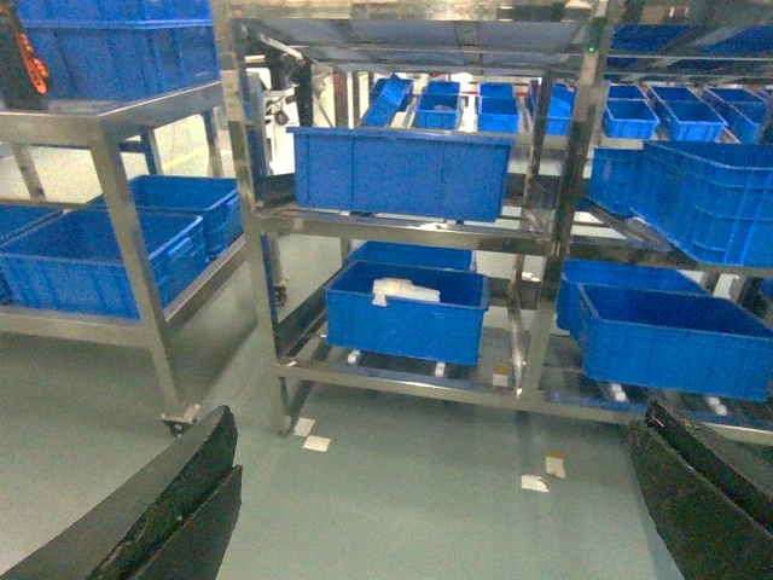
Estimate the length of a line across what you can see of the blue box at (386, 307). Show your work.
Physical size ≈ 40.7 cm
Endpoints: (327, 300), (482, 320)
Apparent size = √((482 − 327)² + (320 − 300)²) = 156 px
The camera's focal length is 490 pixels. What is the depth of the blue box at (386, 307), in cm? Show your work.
Depth = focal length × physical size ÷ apparent size = 490 × 40.7 ÷ 156 = 127.8 cm
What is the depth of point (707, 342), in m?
1.162
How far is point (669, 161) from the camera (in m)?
0.977
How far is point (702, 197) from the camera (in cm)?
83.1
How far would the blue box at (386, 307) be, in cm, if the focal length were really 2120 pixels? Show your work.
Depth = focal length × physical size ÷ apparent size = 2120 × 40.7 ÷ 156 = 553.1 cm
